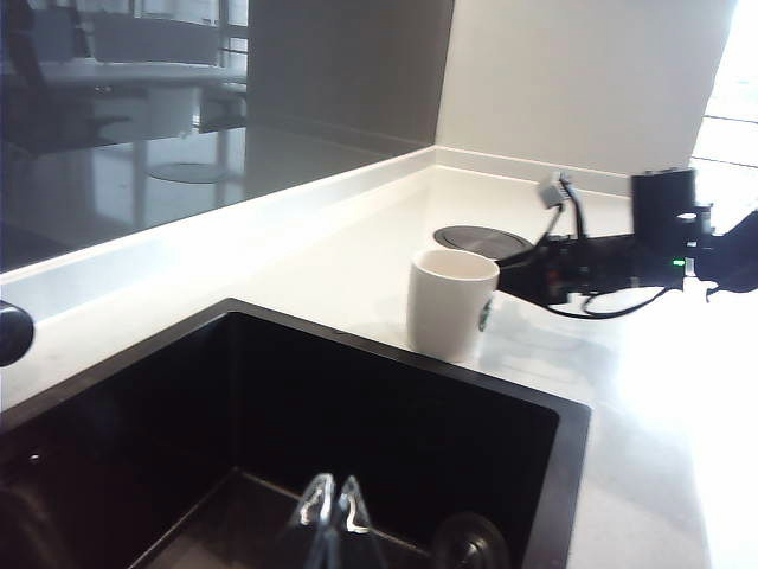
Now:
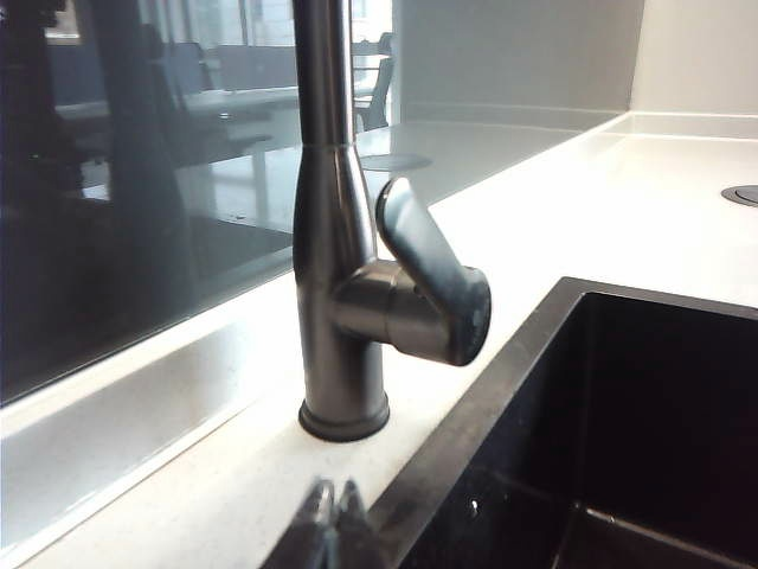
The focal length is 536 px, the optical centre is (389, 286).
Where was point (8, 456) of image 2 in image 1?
out of view
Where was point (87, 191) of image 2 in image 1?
out of view
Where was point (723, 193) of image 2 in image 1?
[436, 232]
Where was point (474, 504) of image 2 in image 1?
[29, 456]
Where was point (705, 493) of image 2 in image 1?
[306, 459]
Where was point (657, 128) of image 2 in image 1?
[452, 162]
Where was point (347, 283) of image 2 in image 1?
out of view
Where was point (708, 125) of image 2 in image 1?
[490, 164]
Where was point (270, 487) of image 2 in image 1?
out of view
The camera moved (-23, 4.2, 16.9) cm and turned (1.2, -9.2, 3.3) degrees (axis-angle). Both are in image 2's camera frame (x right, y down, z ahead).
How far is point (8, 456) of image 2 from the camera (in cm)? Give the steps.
Match in image 1: out of view, so can't triangulate
Estimated depth ≈ 20.3 cm
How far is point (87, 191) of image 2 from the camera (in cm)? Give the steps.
Match in image 1: out of view, so can't triangulate
Estimated depth ≈ 22.7 cm
